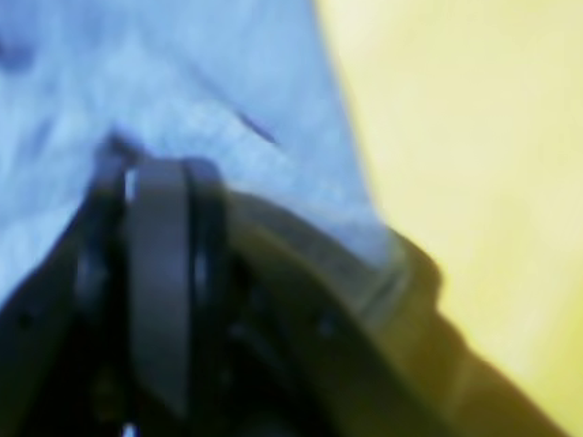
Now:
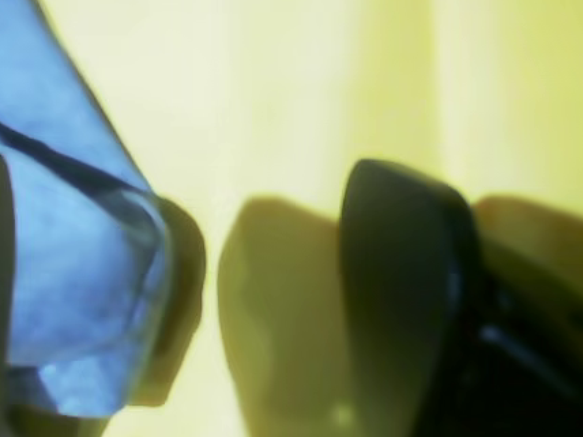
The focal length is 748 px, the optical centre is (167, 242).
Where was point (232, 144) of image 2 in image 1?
[502, 189]
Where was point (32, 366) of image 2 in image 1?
hidden
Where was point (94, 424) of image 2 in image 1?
out of view
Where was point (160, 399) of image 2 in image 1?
out of view
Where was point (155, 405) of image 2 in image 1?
out of view
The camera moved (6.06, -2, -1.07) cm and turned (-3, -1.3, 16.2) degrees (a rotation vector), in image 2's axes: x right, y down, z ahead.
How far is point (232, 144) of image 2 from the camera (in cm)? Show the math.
Same point in image 1: (502, 189)
Lens distortion: small
With the camera's turn undone = (502, 189) rotated by (3, 1.3, -16.2) degrees = (491, 53)
Shift in x = 491 - 232 = 259 px
Pixels from centre = 491 - 167 = 324 px
Depth = (focal length · move right - pixels from centre · move ahead) / shift = (748 · 6.06 - 324 · (-1.07)) / 259 = (4532.88 - (-346.68)) / 259 = 4879.56 / 259 = 18.8 cm
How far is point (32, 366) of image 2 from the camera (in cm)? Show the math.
Same point in image 1: hidden, so can't triangulate
Depth by eye ≈ 18.5 cm
